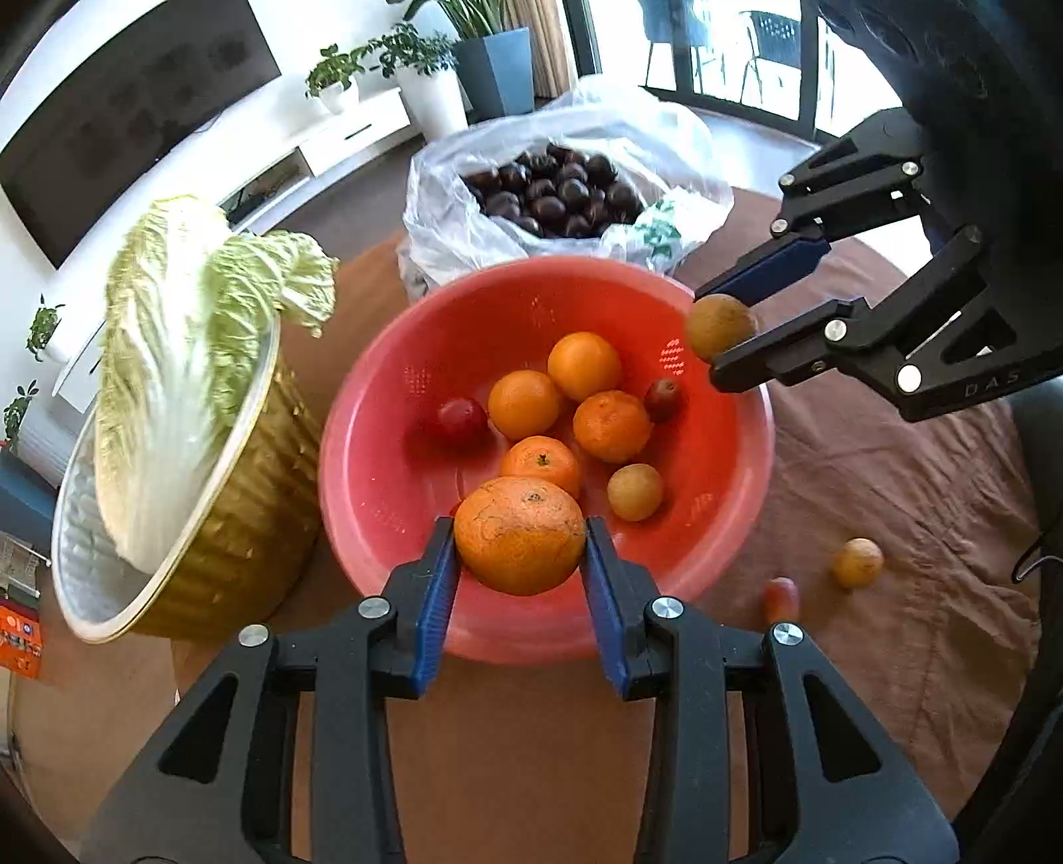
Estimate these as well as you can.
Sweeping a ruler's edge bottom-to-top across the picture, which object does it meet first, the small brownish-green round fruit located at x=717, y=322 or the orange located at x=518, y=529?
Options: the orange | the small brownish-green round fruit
the orange
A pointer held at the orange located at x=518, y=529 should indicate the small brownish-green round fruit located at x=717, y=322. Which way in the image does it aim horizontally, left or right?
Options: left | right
right
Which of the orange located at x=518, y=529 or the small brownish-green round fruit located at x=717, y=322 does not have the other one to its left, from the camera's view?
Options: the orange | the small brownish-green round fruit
the orange
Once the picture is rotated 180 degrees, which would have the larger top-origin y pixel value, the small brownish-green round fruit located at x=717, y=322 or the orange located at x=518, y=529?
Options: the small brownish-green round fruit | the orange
the small brownish-green round fruit
